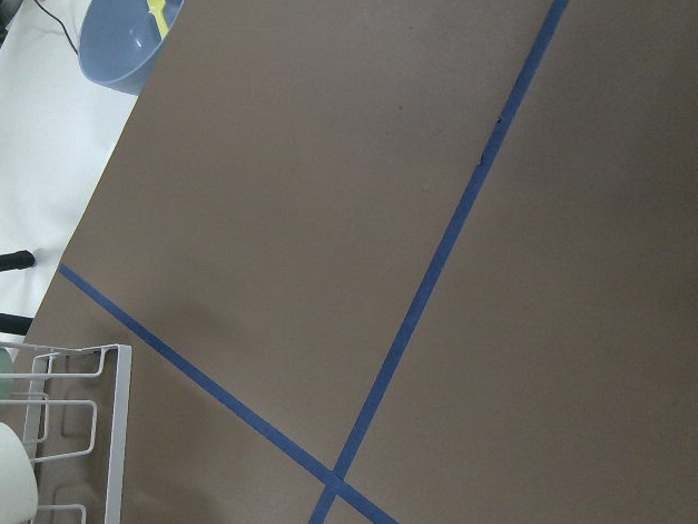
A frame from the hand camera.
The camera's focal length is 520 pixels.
I want the one farther from the camera, the spot at pixel <261, 489> or the spot at pixel <233, 296>.
Answer: the spot at pixel <233, 296>
Which of the spot at pixel <562, 347> and the spot at pixel <137, 403> is at the front, depth-wise?
Answer: the spot at pixel <562, 347>
what is distance of the spot at pixel <668, 273> to the camera
(in cm) No need to be exact.
Answer: 28 centimeters
In the actual world, the spot at pixel <215, 435> is how far from the spot at pixel <174, 396> in cm? No need to be exact.
Answer: 6 centimeters
Calculate the distance from the spot at pixel <562, 347> to the spot at pixel <233, 296>. (in cm) No need to be exact.
Answer: 26 centimeters
